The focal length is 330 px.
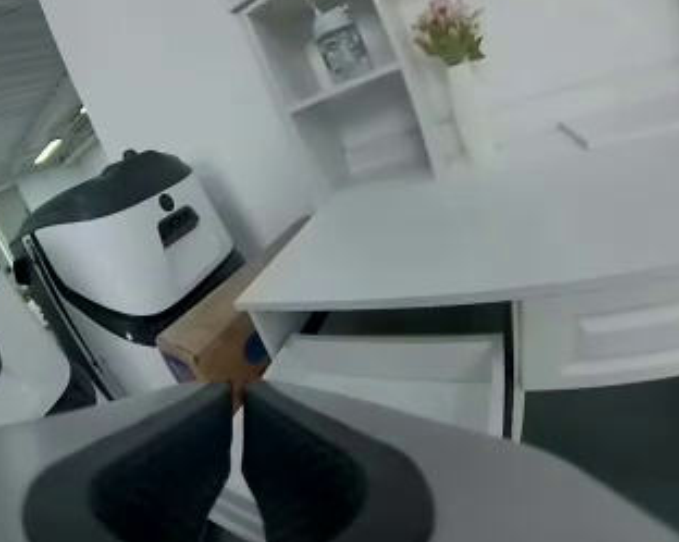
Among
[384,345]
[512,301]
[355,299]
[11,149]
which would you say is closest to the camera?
[512,301]

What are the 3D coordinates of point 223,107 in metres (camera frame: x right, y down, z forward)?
(-0.362, -0.537, 0.943)

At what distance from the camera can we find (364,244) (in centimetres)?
56.4

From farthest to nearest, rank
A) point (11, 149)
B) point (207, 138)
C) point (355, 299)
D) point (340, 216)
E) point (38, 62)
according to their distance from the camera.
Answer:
point (11, 149)
point (38, 62)
point (207, 138)
point (340, 216)
point (355, 299)

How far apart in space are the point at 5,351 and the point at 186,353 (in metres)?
0.384

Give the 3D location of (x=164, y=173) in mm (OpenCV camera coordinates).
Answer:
(-492, -276, 816)

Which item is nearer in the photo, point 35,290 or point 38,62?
point 35,290

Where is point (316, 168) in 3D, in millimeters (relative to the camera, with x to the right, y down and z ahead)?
(-48, -244, 772)

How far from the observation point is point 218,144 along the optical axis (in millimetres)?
1033

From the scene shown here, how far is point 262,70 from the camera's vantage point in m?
0.629

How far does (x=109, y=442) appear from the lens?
6.3cm

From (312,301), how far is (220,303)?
12.77 inches

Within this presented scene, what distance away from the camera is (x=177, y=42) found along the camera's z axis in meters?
0.843

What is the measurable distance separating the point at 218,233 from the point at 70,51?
4.106 ft

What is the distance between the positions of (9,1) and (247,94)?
173.7 centimetres

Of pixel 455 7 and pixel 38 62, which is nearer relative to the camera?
pixel 455 7

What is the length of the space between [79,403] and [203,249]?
542 millimetres

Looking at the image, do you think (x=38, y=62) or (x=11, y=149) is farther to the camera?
(x=11, y=149)

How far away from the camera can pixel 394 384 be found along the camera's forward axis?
21.32 inches

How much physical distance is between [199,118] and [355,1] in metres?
0.654

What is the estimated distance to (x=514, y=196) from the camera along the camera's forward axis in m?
0.523

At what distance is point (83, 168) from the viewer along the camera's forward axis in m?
4.202

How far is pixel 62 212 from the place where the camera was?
0.619 metres
